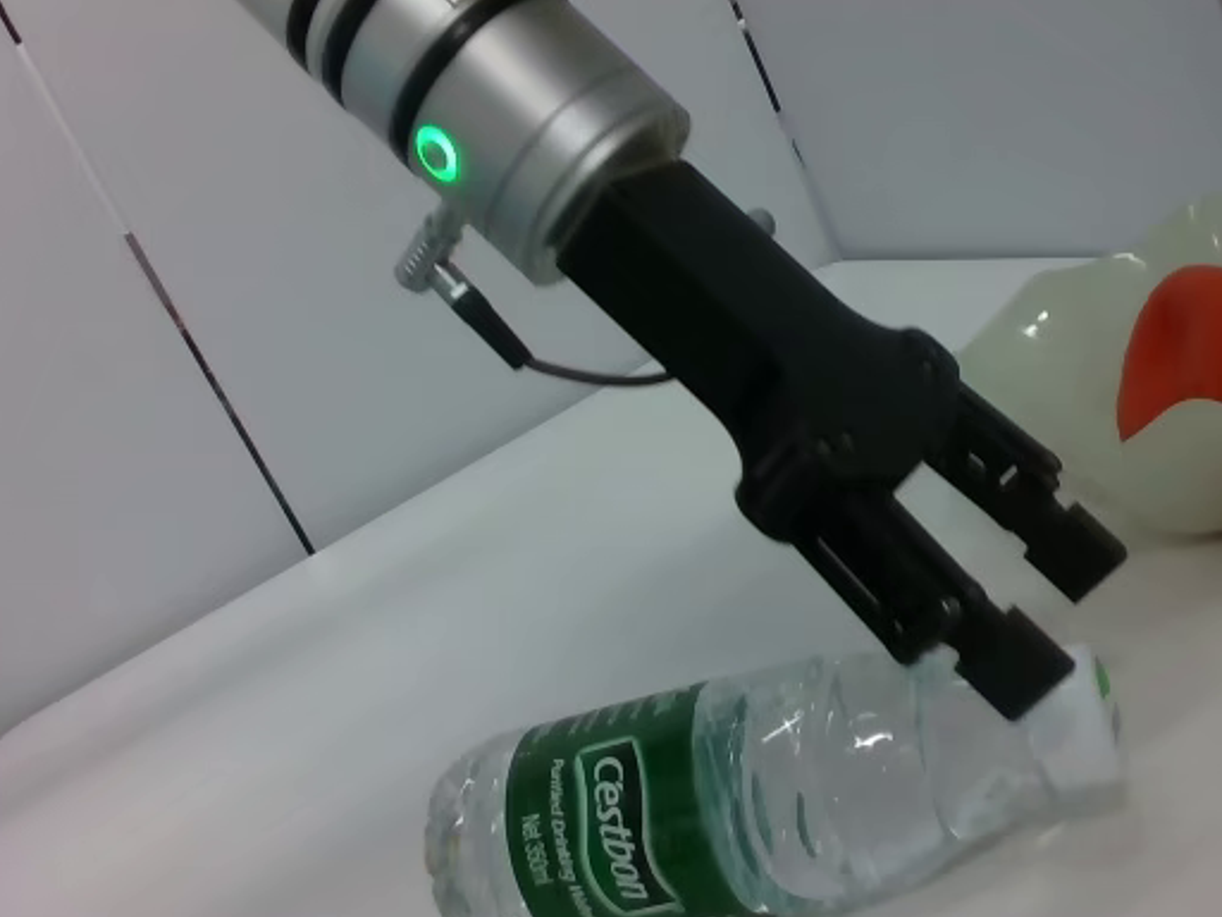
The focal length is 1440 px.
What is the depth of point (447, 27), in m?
0.330
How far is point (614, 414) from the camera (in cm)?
86.3
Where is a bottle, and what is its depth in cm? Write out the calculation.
Position in the image: (738, 822)
Edges: (430, 873), (1115, 721)
Size in pixels = sqrt((1115 - 430)^2 + (873 - 721)^2) = 702 px
Real size ≈ 17.5 cm
Distance from the camera = focal length * real size / size in pixels = 1440 * 17.5 / 702 = 35.9 cm
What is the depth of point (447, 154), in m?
0.337
